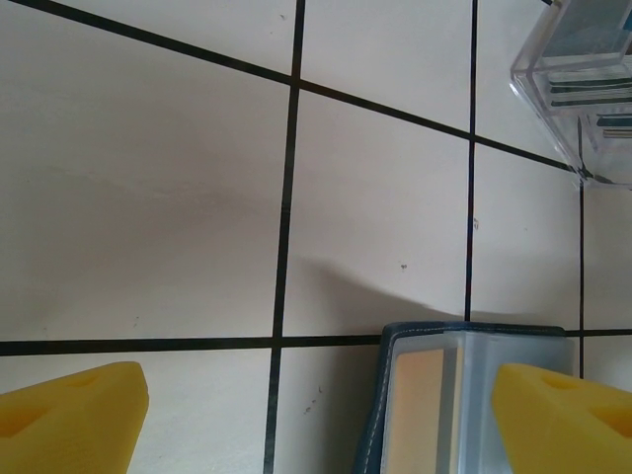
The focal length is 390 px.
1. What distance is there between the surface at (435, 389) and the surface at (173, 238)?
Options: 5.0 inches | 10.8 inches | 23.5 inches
5.0 inches
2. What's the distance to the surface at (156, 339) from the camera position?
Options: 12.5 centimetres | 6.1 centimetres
12.5 centimetres
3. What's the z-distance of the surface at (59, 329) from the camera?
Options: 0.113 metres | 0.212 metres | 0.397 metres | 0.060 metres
0.113 metres
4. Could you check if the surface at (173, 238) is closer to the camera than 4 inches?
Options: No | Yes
No
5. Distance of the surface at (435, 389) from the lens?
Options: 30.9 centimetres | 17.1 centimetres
17.1 centimetres
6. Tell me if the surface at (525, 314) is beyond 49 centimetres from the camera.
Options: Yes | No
No
